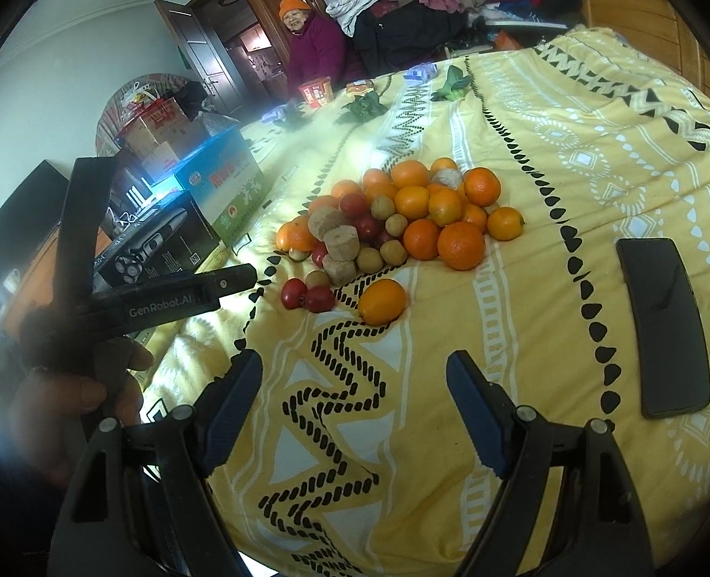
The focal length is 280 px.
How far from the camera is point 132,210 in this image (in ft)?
4.329

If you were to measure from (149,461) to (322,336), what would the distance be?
0.180 m

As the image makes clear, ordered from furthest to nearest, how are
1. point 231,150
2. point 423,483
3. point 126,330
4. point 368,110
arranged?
point 368,110 > point 231,150 > point 423,483 > point 126,330

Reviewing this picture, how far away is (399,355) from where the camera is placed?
194mm

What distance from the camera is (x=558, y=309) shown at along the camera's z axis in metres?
0.169

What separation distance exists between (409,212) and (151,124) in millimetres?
1951

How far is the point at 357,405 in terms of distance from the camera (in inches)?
6.82

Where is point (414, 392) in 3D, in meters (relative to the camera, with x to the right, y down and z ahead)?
(0.038, 0.066, 0.170)

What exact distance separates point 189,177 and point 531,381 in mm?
454

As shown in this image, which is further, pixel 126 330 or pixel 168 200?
pixel 168 200

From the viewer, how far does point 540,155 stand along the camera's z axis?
0.292 metres

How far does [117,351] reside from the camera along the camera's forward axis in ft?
0.369

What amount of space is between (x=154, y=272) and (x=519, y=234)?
40.7 cm

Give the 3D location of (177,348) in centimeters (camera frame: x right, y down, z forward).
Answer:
(-20.4, 7.1, 27.5)

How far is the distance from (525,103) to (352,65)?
47.38 inches

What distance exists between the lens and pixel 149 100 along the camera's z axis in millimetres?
1235

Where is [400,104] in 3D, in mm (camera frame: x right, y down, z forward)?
(125, -489, 635)

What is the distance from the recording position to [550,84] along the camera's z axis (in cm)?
46.1

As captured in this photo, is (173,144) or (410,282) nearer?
(410,282)

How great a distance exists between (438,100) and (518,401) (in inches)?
27.29

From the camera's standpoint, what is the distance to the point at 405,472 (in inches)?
5.31

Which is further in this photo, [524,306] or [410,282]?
[410,282]

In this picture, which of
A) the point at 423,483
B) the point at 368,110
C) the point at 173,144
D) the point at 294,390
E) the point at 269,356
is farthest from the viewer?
the point at 173,144
